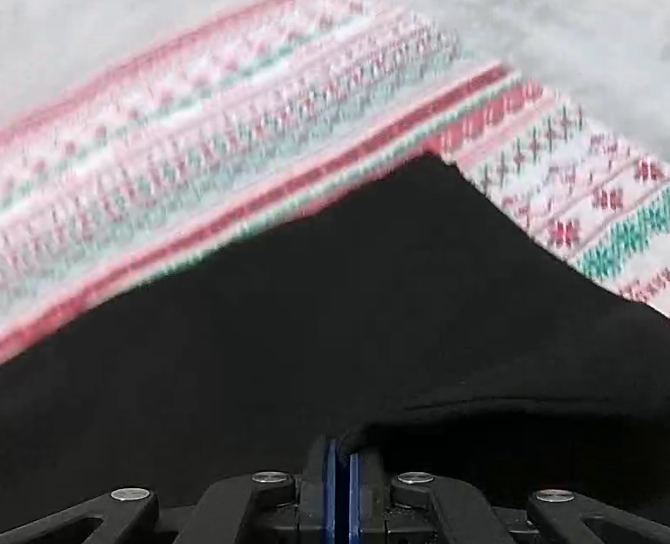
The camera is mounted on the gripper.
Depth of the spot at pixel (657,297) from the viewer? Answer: ~22.2 centimetres
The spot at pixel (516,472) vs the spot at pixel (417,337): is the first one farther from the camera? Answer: no
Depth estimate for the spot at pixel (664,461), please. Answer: ~15.3 centimetres
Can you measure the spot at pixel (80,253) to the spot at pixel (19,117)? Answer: ~27.8 centimetres
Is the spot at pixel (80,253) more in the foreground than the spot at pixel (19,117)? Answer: yes
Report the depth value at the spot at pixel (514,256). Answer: ~25.3 centimetres
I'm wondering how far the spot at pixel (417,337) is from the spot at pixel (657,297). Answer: ~9.5 centimetres
